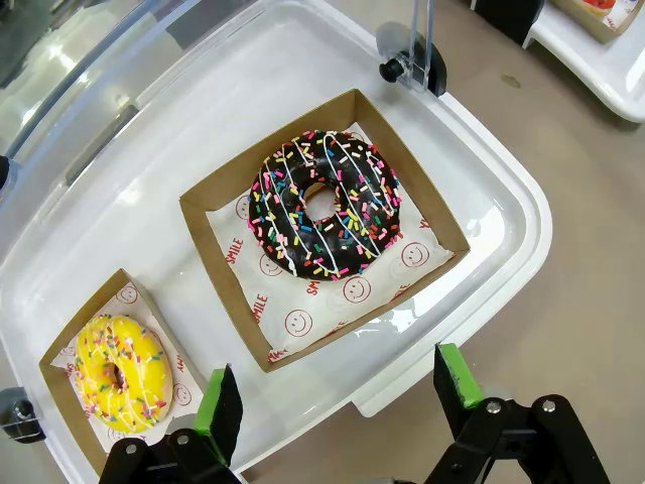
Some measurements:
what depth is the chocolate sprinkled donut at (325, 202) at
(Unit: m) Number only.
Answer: 0.243
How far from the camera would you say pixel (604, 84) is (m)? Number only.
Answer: 0.206
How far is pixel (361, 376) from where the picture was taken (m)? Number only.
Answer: 0.221
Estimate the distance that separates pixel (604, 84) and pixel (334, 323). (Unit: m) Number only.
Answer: 0.280
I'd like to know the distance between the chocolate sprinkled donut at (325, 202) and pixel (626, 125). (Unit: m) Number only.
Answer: 0.273
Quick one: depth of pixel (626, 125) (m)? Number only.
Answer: 0.223
